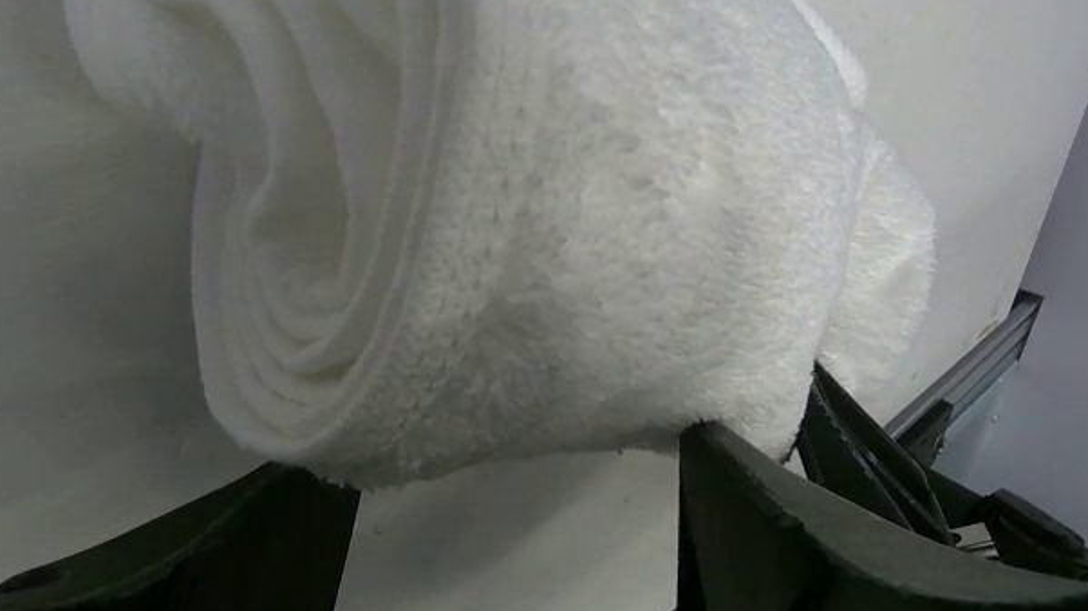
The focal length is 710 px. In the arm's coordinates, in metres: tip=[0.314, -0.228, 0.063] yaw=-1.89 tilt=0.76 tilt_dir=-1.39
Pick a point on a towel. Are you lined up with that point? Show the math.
Towel: pixel (553, 187)
Spot straight below the gripper: (400, 324)
Error right in the image ≈ -0.014 m (measured parallel to the ground, though from here the point appears right of the landing spot)
Error up in the image ≈ 0.063 m
Image right, in the arm's axes = (cos(yaw), sin(yaw)) = (cos(-1.89), sin(-1.89)) = (-0.314, -0.949)
Image up, in the arm's axes = (-sin(yaw), cos(yaw)) = (0.949, -0.314)
Move = error right × image right + error up × image up = -0.014 × (-0.314, -0.949) + 0.063 × (0.949, -0.314) = (0.064, -0.006) m
New position = tip + move = (0.314, -0.228) + (0.064, -0.006) = (0.378, -0.234) m
Distance to move = √(0.064² + (-0.006)²) = 0.064 m
Lined up (within 0.02 m)? 0.064 ≥ 0.02, so no
